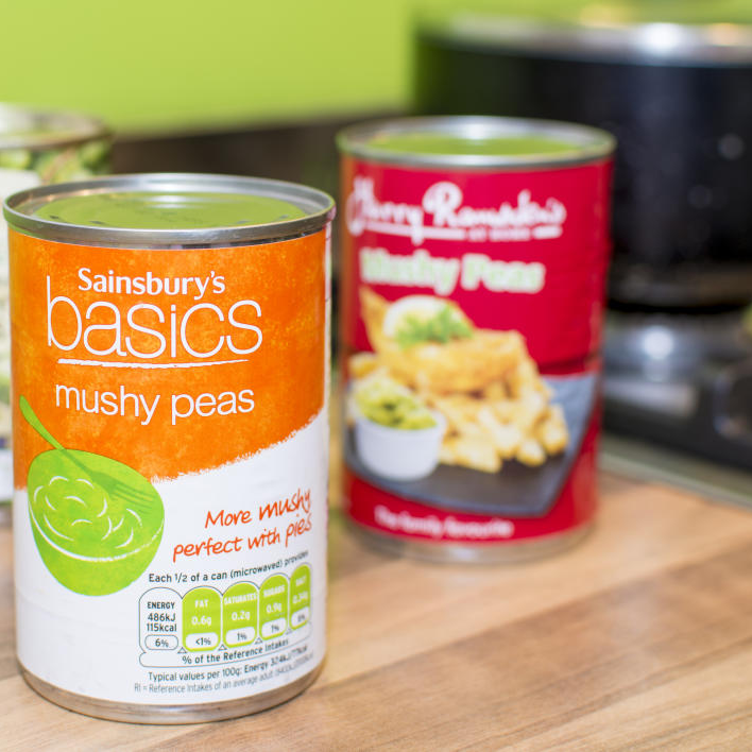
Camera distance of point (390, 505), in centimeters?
The depth is 59.5 centimeters.
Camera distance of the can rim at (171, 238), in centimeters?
The depth is 48.0 centimeters.
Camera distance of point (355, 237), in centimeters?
The depth is 59.4 centimeters.
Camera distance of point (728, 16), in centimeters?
The depth is 71.6 centimeters.
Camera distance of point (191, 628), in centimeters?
The depth is 49.8 centimeters.
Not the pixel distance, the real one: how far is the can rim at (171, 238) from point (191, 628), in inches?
Approximately 3.5 inches.
